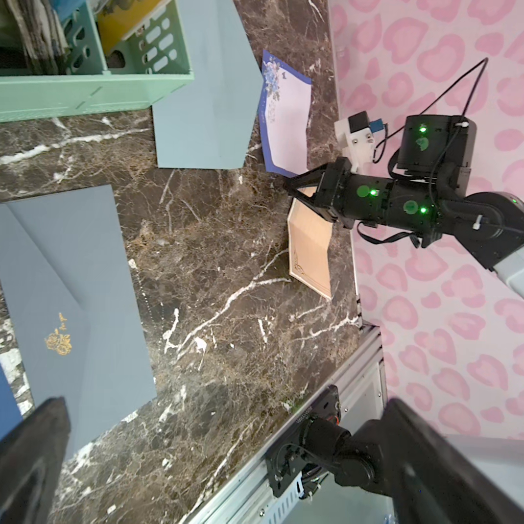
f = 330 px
The axial distance from the jaws to the grey envelope at <57, 241> is 7.7 inches.
From the hand's current position, the grey envelope at <57, 241> is to the left.
